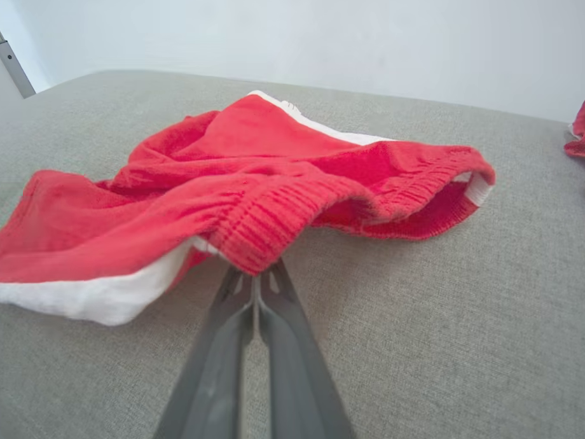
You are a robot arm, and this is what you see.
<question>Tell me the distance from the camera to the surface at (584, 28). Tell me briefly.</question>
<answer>Around 44.5 centimetres.</answer>
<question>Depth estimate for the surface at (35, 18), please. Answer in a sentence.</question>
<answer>It's 83.8 centimetres away.</answer>
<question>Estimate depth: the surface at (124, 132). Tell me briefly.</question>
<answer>Approximately 34.4 centimetres.</answer>
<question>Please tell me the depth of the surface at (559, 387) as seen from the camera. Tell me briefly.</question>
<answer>Around 15.0 centimetres.</answer>
